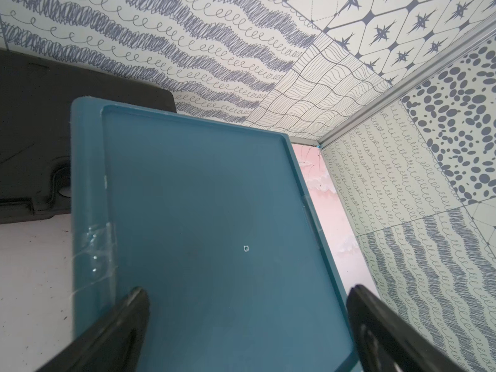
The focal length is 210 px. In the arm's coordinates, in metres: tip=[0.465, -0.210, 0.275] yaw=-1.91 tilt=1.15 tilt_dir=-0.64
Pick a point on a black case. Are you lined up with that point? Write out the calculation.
Black case: at (16, 142)
Going straight down, the gripper lands at: (215, 305)
Error right in the picture ≈ -0.174 m
Error up in the picture ≈ 0.145 m
Picture right, in the arm's axes = (cos(yaw), sin(yaw)) = (cos(-1.91), sin(-1.91)) = (-0.333, -0.943)
Picture up, in the arm's axes = (-sin(yaw), cos(yaw)) = (0.943, -0.333)
Move = error right * picture right + error up * picture up = -0.174 * (-0.333, -0.943) + 0.145 * (0.943, -0.333) = (0.195, 0.116) m
Goal = tip + move = (0.465, -0.210) + (0.195, 0.116) = (0.660, -0.094) m
Distance to move = sqrt(0.195^2 + 0.116^2) = 0.227 m
Lined up (within 0.02 m)? 0.227 >= 0.02, so no
